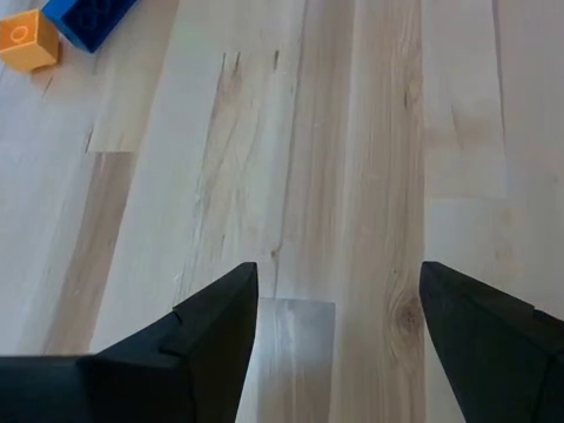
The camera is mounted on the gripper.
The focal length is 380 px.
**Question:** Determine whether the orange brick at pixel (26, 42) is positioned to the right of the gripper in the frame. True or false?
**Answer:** false

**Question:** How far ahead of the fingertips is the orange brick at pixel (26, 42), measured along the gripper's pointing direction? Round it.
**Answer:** 19 centimeters

